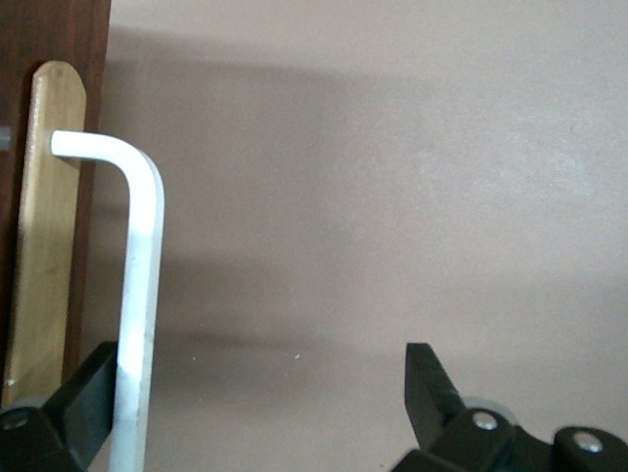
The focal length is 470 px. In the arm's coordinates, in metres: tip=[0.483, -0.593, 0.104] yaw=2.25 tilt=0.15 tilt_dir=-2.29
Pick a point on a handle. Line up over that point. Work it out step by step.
Handle: at (139, 303)
Where the gripper would land: (287, 313)
Offset right in the picture ≈ -0.034 m
Offset up in the picture ≈ 0.031 m
Picture right, in the arm's axes = (cos(yaw), sin(yaw)) = (cos(2.25), sin(2.25)) = (-0.628, 0.778)
Picture up, in the arm's axes = (-sin(yaw), cos(yaw)) = (-0.778, -0.628)
Move = offset right × picture right + offset up × picture up = -0.034 × (-0.628, 0.778) + 0.031 × (-0.778, -0.628) = (-0.003, -0.046) m
New position = tip + move = (0.483, -0.593) + (-0.003, -0.046) = (0.480, -0.639) m
Distance to move = √((-0.003)² + (-0.046)²) = 0.046 m
Lined up to begin with (within 0.02 m)? 0.046 ≥ 0.02, so no
